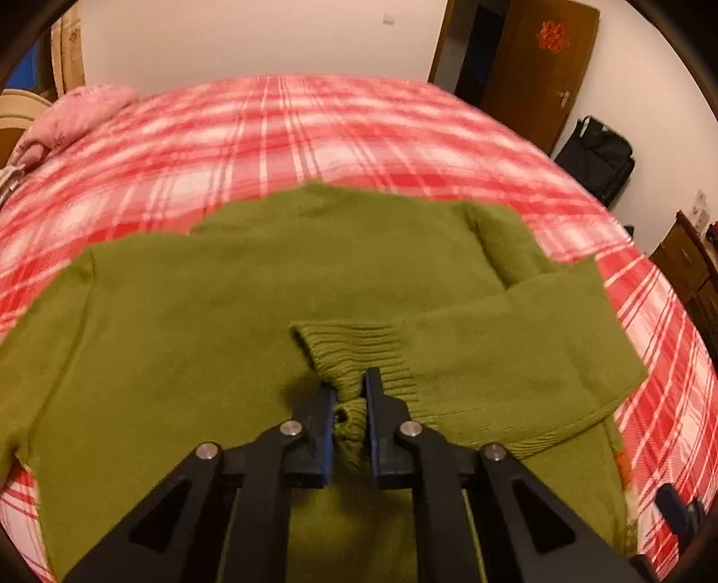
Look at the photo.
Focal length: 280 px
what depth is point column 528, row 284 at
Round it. 0.17 m
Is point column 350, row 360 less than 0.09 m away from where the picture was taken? no
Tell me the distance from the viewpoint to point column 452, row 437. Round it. 0.11 m
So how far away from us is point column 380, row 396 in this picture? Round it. 0.10 m
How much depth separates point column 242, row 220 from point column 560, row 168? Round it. 0.33 m
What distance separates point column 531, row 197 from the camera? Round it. 0.32 m
